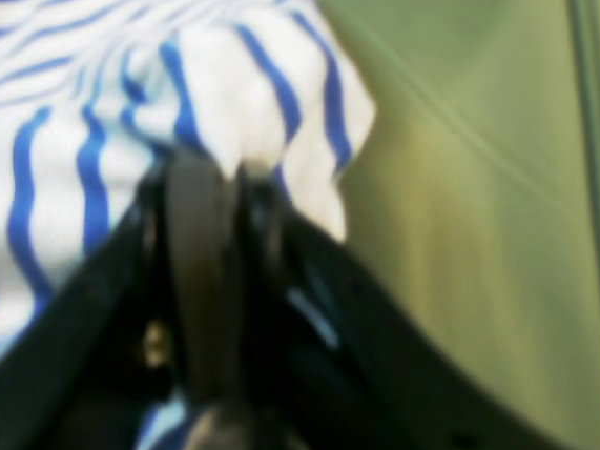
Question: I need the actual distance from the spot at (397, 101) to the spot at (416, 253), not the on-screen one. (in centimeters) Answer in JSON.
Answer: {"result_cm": 5.5}

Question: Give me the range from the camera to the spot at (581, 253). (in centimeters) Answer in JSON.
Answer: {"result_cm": 16.8}

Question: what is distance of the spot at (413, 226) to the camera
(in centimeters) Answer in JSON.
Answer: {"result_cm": 17.4}

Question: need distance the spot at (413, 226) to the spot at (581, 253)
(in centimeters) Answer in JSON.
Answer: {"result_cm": 4.5}

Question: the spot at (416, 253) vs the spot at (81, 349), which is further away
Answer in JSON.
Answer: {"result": "spot at (416, 253)"}

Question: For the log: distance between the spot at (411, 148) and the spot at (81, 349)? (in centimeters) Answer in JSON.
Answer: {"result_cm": 13.8}

